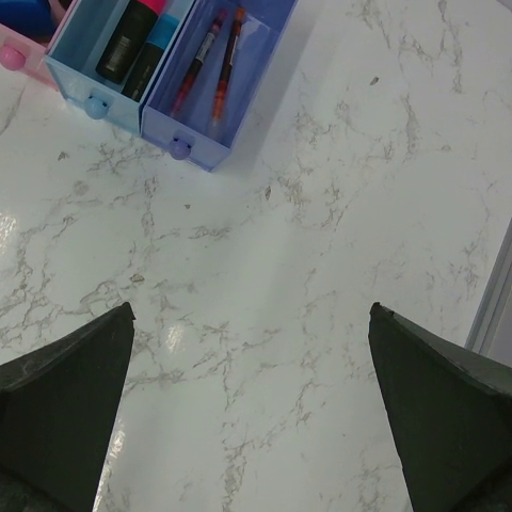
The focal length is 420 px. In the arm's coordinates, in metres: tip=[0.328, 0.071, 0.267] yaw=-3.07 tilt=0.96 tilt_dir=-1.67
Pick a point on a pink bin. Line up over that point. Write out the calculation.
Pink bin: pixel (18, 53)
Going straight down, the gripper lands at: (188, 297)
Offset right in the image ≈ -0.139 m
Offset up in the image ≈ 0.193 m
Image right, in the arm's axes = (cos(yaw), sin(yaw)) = (cos(-3.07), sin(-3.07)) = (-0.997, -0.072)
Image up, in the arm's axes = (-sin(yaw), cos(yaw)) = (0.072, -0.997)
Move = offset right · image right + offset up · image up = -0.139 · (-0.997, -0.072) + 0.193 · (0.072, -0.997) = (0.152, -0.182) m
Target = tip + move = (0.328, 0.071) + (0.152, -0.182) = (0.480, -0.111) m
Length of the move = √(0.152² + (-0.182)²) = 0.237 m
Lined up already (within 0.02 m)? 0.237 ≥ 0.02, so no
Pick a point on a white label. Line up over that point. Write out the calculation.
White label: pixel (210, 36)
Going straight down, the gripper lands at: (188, 297)
Offset right in the image ≈ 0.019 m
Offset up in the image ≈ 0.248 m
Image right, in the arm's axes = (cos(yaw), sin(yaw)) = (cos(-3.07), sin(-3.07)) = (-0.997, -0.072)
Image up, in the arm's axes = (-sin(yaw), cos(yaw)) = (0.072, -0.997)
Move = offset right · image right + offset up · image up = 0.019 · (-0.997, -0.072) + 0.248 · (0.072, -0.997) = (-0.001, -0.249) m
Target = tip + move = (0.328, 0.071) + (-0.001, -0.249) = (0.327, -0.178) m
Length of the move = √((-0.001)² + (-0.249)²) = 0.249 m
Lined up already (within 0.02 m)? 0.249 ≥ 0.02, so no
